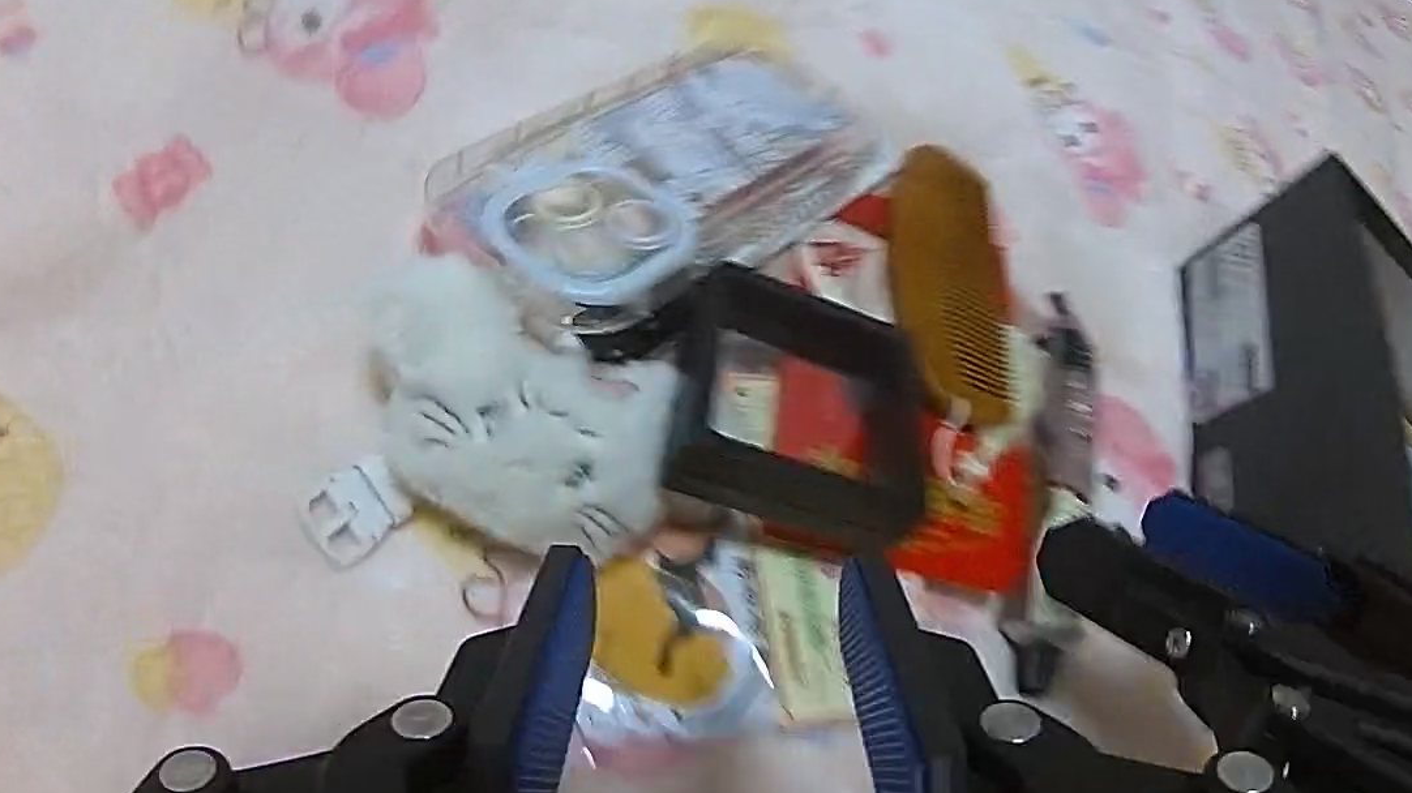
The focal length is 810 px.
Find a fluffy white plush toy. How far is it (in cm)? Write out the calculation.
Position in the image: (531, 441)
Opposite edges: (458, 516), (546, 348)
Apparent size = sqrt((546 - 458)^2 + (516 - 348)^2) = 190 px
True size ≈ 4.6 cm
Depth = focal length * true size / apparent size = 810 * 4.6 / 190 = 19.6 cm
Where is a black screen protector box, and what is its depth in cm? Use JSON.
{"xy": [1336, 359], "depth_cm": 24.7}
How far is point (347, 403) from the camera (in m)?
0.19
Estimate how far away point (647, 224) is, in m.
0.23
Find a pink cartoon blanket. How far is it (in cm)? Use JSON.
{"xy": [89, 41], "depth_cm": 18.3}
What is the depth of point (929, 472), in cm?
23.6
